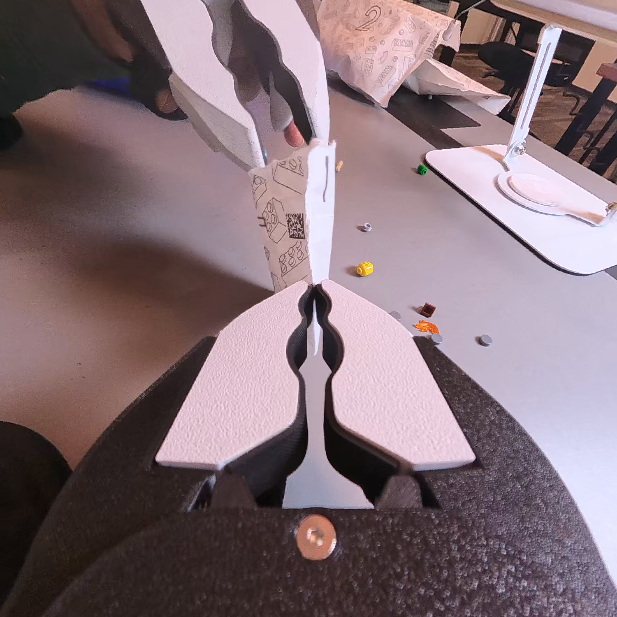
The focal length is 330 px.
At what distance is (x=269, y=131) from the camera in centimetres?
39.4

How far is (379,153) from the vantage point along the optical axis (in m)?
0.39

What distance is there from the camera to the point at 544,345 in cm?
22.9

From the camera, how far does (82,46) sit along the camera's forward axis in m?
0.23

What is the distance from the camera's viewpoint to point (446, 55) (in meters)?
2.12

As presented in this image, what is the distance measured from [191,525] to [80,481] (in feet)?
0.08

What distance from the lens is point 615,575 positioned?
0.15 m

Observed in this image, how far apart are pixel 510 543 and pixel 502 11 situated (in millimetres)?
2239

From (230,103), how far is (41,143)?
284mm

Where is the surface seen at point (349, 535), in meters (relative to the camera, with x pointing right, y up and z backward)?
(0.006, -0.034, -0.050)

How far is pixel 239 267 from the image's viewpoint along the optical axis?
9.59 inches

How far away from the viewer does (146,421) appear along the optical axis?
7.3 centimetres

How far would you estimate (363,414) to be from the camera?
2.88 inches

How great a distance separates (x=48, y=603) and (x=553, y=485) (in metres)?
0.08

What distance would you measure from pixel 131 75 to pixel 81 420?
0.582 ft

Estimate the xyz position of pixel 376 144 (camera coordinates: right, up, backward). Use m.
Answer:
(0.087, 0.204, -0.408)

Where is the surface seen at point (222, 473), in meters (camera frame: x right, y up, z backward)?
(-0.016, -0.031, -0.063)

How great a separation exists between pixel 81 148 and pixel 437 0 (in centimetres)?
587.1
